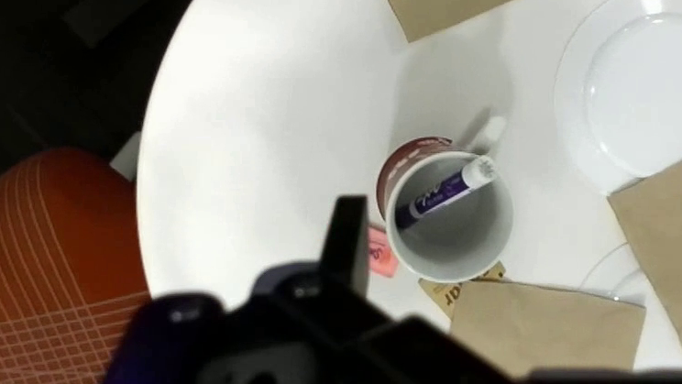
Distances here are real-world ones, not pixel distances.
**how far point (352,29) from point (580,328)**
33 cm

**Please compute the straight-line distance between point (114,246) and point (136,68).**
45 cm

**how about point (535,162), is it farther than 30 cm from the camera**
yes

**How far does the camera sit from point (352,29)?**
53 cm

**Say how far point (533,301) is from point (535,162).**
12 cm

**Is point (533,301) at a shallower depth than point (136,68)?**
yes

